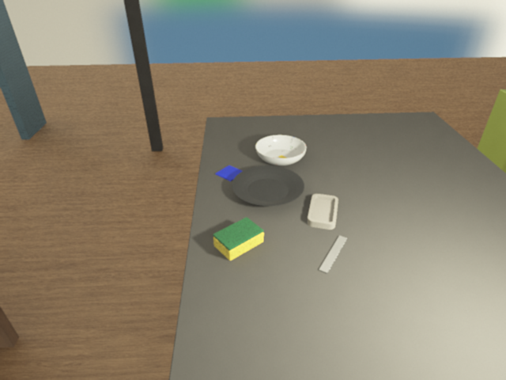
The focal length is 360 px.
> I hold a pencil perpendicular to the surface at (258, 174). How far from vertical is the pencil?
24°
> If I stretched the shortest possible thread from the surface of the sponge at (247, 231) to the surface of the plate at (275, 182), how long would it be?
67 mm
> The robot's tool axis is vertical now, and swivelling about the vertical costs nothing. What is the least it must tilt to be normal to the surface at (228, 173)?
0°
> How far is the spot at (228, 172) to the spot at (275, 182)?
144 mm
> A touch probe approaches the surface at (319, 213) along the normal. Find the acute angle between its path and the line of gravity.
0°
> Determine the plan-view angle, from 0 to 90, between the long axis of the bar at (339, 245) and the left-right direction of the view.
59°
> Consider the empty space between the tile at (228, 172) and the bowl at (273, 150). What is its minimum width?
66 mm
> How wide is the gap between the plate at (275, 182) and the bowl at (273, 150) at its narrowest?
11 mm
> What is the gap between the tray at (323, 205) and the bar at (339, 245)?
27 mm
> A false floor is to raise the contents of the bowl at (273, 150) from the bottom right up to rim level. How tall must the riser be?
36 mm
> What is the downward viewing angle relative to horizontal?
35°
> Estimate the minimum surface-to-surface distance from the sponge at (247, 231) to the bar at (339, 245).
138 mm
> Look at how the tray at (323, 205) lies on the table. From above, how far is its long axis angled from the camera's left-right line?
76°
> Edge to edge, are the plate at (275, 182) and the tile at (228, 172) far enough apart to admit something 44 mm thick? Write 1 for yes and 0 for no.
0
